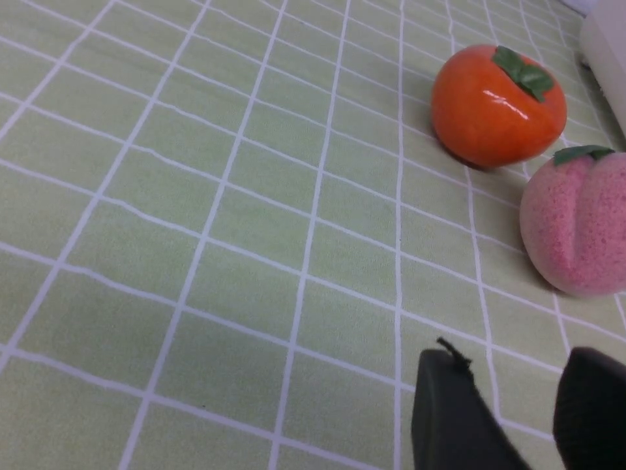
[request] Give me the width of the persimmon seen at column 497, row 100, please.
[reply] Around 7.9 centimeters
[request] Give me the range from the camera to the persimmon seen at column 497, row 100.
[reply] Around 33.6 centimeters
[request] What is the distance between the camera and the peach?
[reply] Around 28.6 centimeters
